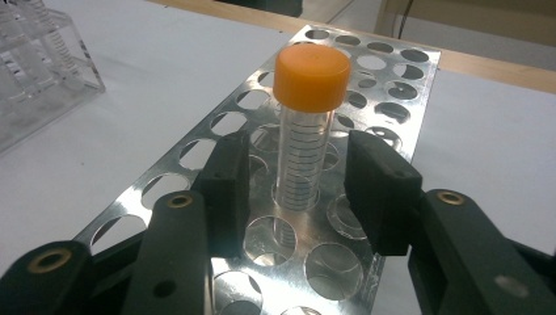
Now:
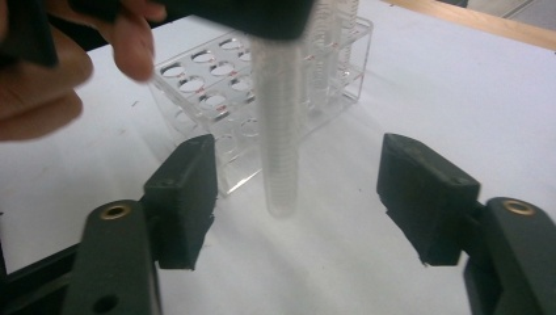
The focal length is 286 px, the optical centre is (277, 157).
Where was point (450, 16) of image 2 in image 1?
[223, 13]
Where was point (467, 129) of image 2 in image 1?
[197, 97]
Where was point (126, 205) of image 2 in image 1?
on the gripper
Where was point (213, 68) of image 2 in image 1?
out of view
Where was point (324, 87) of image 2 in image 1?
[42, 79]
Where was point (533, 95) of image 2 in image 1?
[254, 65]
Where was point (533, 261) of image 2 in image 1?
on the gripper
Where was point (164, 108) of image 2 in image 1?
out of view
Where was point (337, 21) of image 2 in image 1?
[21, 14]
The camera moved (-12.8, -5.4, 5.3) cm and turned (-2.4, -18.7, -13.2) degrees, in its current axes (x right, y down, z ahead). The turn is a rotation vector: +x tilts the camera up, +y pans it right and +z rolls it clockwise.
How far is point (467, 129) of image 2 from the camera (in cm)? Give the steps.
Match in image 1: (197, 97)
Lens distortion: small
Without the rotation = (197, 97) rotated by (2.4, 18.7, 13.2) degrees = (308, 80)
Shift in x = 308 - 467 = -159 px
Pixels from centre = 308 - 277 = 31 px
Depth = (focal length * move right - pixels from centre * move ahead) / shift = (286 * (-12.8) - 31 * 5.3) / (-159) = (-3660.8 - 164.3) / (-159) = -3825.1 / (-159) = 24.1 cm
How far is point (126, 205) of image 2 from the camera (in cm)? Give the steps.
Match in image 1: it moves with the camera, so can't triangulate
Depth by eye ≈ 7.1 cm
